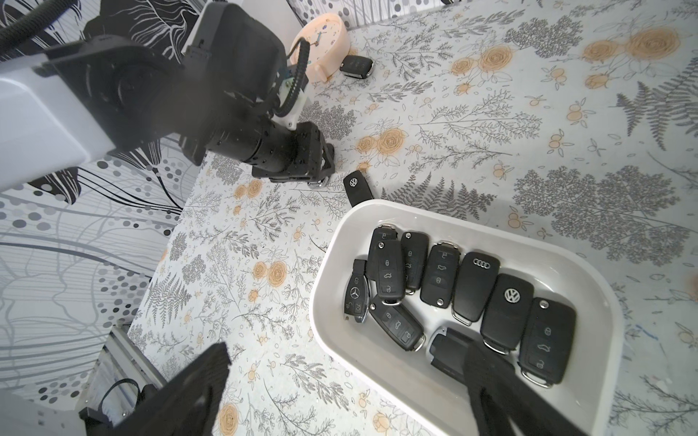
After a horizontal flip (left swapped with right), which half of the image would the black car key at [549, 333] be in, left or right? left
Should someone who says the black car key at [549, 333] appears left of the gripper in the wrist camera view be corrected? yes
